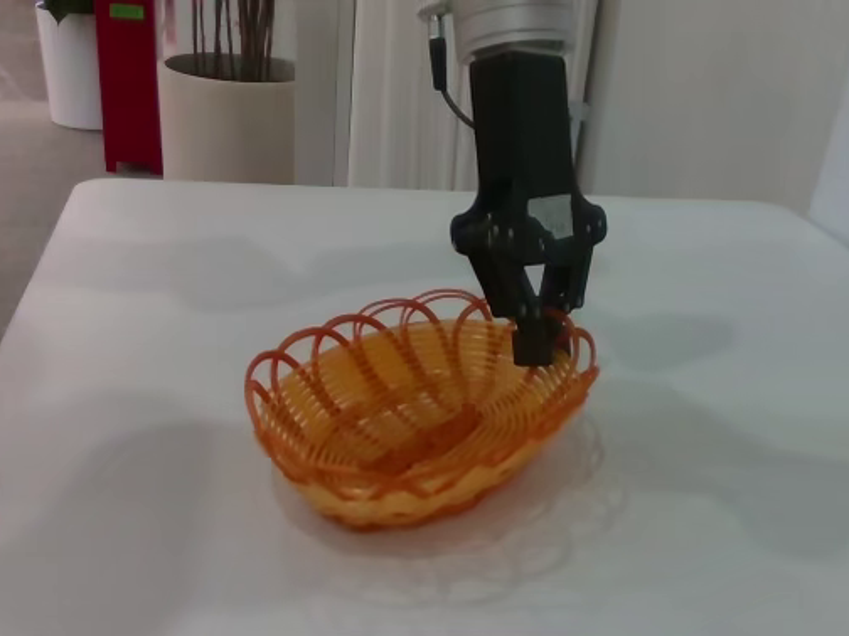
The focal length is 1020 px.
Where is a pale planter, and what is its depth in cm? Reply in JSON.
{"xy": [68, 42], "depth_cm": 336.5}
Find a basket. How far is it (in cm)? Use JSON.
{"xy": [398, 421], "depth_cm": 50.9}
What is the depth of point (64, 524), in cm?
41.4
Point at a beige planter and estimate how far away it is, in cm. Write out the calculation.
Pixel: (226, 130)
Opposite edges: (160, 118), (293, 118)
Span in pixels = 293 − 160 = 133 px
Actual span ≈ 32.4 cm
Depth = focal length × actual span / span in pixels = 1020 × 32.4 / 133 = 248.5 cm
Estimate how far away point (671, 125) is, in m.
1.572
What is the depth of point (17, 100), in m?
4.055
